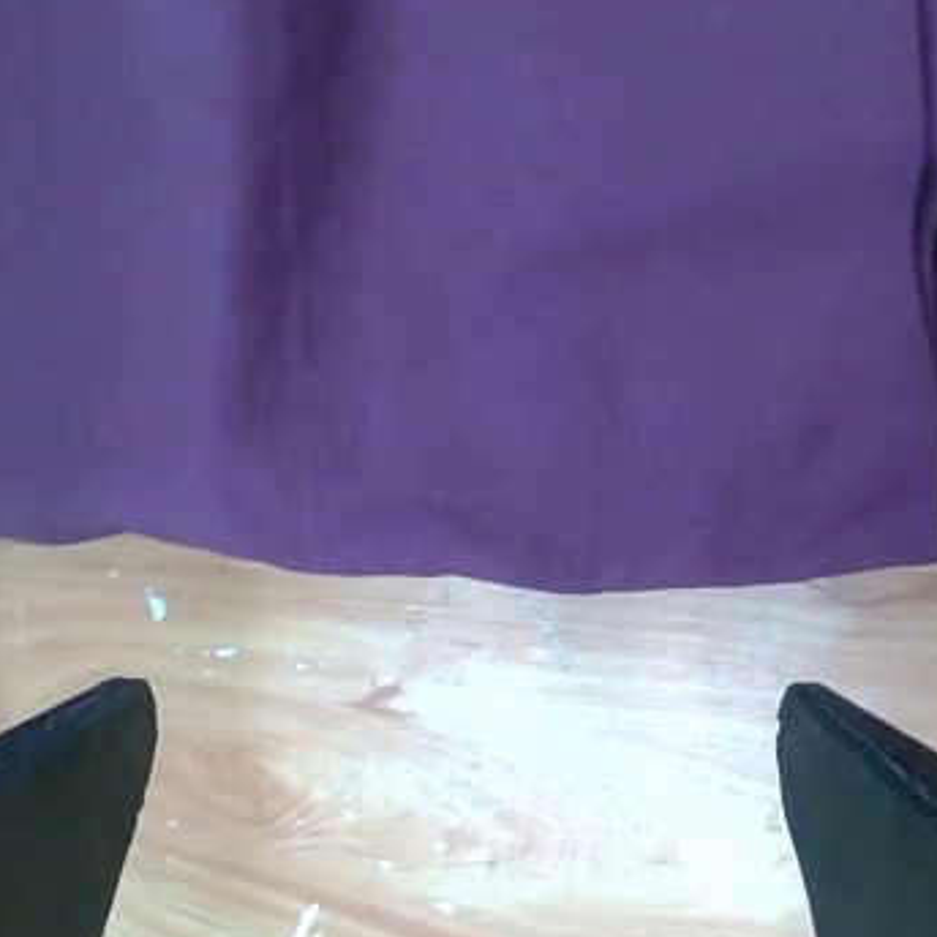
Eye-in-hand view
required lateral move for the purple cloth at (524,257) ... right
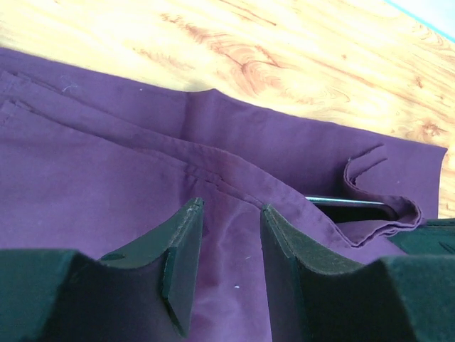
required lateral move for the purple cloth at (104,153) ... left
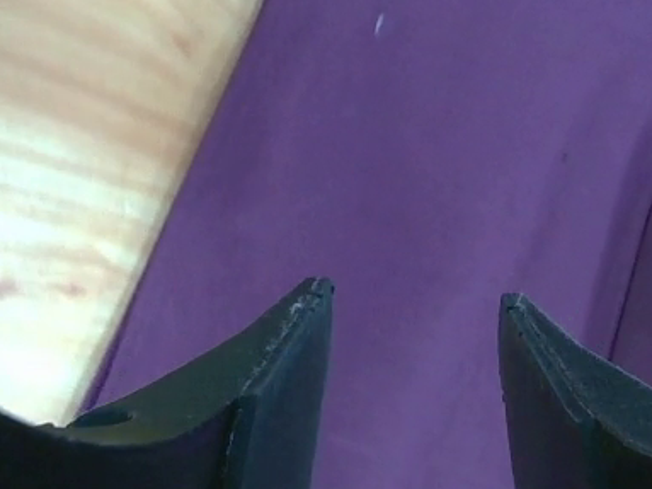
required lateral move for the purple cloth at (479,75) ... right
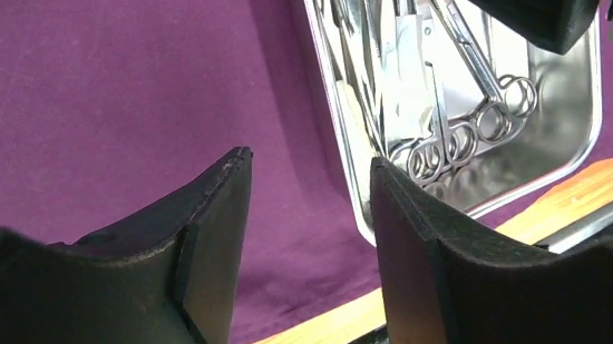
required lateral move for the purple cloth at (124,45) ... left
